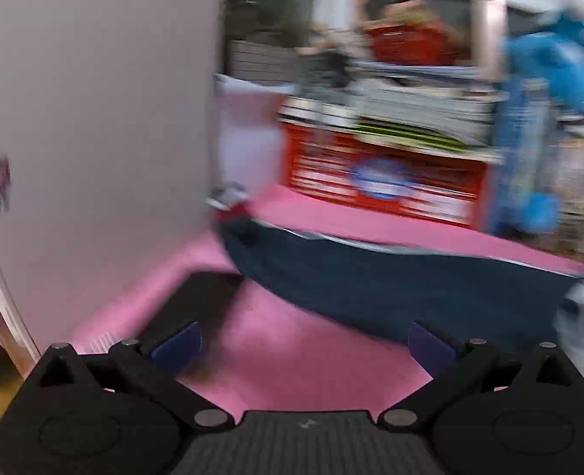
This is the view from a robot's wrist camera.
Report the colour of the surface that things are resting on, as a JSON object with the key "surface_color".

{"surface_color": "pink"}

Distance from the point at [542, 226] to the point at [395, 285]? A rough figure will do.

Approx. 12 inches.

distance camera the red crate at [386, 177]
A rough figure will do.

Approx. 20 inches.

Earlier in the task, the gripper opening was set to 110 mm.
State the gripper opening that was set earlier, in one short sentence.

The gripper opening was set to 110 mm.

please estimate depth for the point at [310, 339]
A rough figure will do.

Approx. 11 inches.

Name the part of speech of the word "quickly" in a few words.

It is an adverb.

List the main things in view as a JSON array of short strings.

["black gripper fingers", "pink surface", "dark flat panel", "small black flat object", "red crate-like container", "stack of papers or books", "grey upright panel"]

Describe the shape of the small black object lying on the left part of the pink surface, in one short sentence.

It is flat and roughly rectangular.

